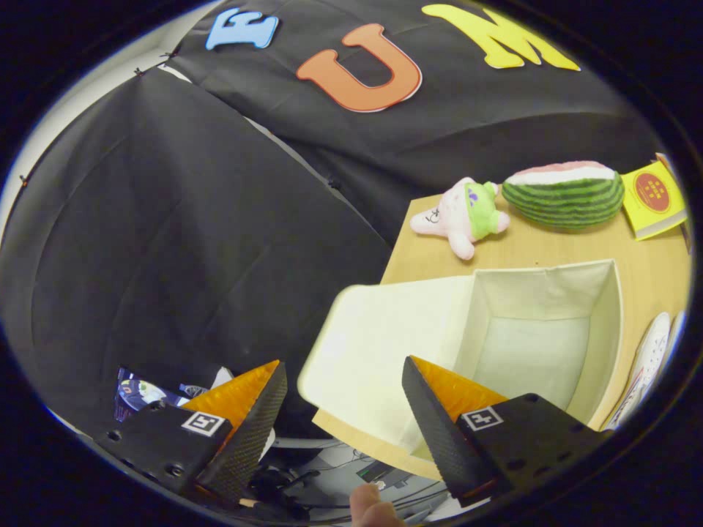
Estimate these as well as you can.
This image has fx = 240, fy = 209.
### Which of the spot at (329,107) or the spot at (231,260) is the shorter distance from the camera?
the spot at (329,107)

### What margin of depth does the spot at (296,125) have over the spot at (504,274)?
roughly 418 mm

### Can you tell how far the spot at (247,255) is from the camera?
roughly 773 mm

